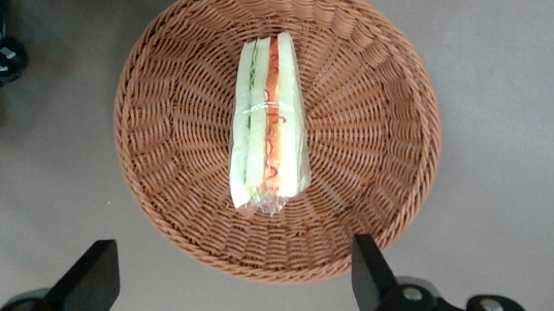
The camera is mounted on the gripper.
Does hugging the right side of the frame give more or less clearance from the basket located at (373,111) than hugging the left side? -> less
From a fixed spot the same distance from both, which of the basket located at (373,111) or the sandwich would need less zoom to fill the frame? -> the basket
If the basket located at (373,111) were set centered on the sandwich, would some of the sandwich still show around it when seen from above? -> no
